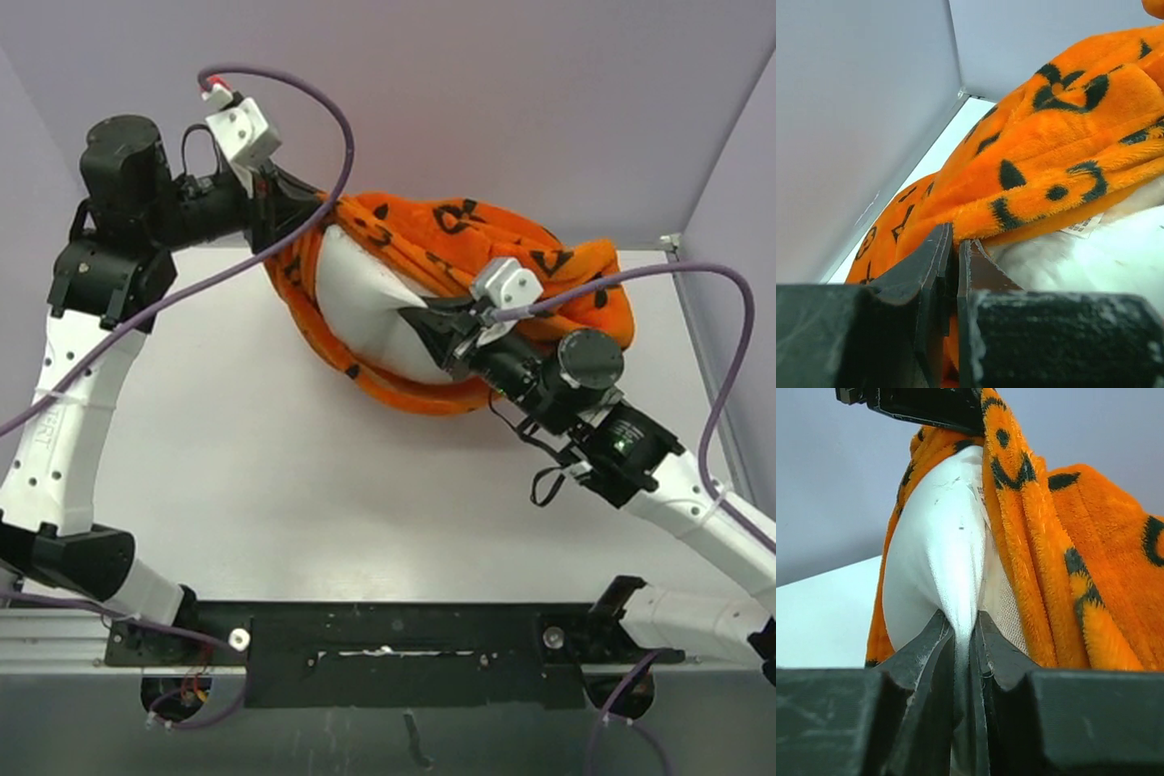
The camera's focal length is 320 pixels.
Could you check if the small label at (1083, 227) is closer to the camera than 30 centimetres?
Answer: Yes.
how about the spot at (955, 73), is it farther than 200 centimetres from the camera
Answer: No.
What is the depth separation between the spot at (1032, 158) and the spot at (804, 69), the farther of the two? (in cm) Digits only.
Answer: 35.9
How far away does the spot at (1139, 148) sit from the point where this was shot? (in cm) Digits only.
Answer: 14.7
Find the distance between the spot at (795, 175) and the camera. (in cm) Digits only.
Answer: 55.6
